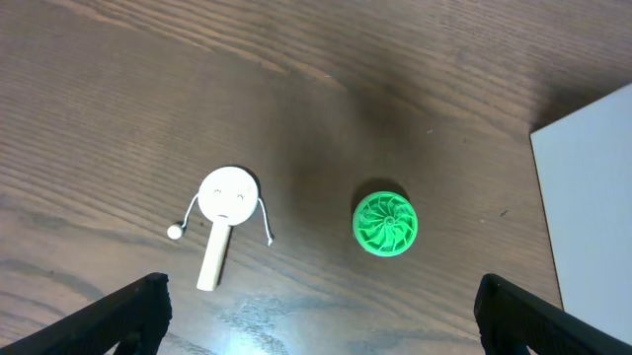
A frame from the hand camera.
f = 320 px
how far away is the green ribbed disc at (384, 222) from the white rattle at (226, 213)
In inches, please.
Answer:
5.1 in
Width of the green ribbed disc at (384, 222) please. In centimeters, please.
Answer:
5.2 cm
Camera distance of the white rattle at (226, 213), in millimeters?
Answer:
268 mm
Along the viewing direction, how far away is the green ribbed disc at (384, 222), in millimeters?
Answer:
252 mm
